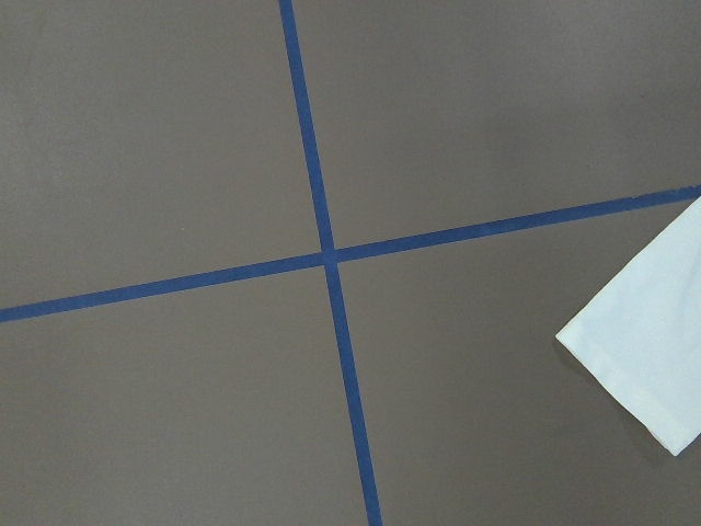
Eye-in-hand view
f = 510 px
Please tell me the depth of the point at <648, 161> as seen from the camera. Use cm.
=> 38.6
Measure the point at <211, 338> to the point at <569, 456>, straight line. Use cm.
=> 27.7
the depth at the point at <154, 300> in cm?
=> 38.5
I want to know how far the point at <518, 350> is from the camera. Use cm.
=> 37.7
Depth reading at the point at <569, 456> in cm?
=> 37.1
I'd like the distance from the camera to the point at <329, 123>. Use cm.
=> 39.3
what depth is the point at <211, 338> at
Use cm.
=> 38.2
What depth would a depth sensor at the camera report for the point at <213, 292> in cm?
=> 38.4
